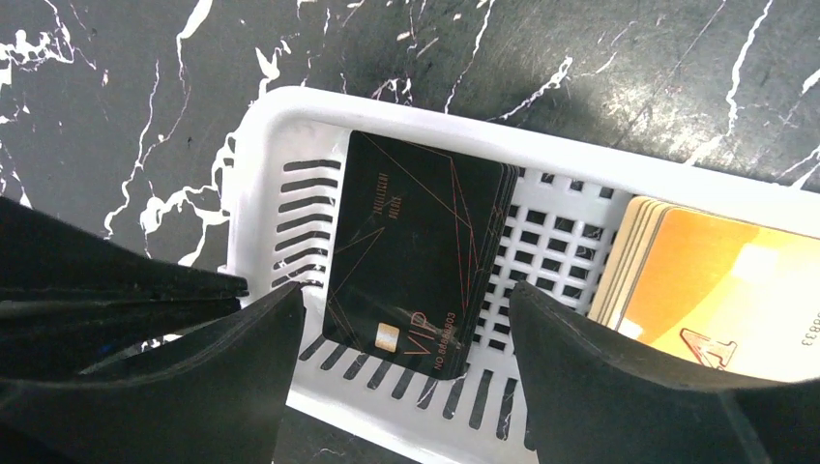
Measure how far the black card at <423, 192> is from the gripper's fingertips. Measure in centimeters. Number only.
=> 3.5
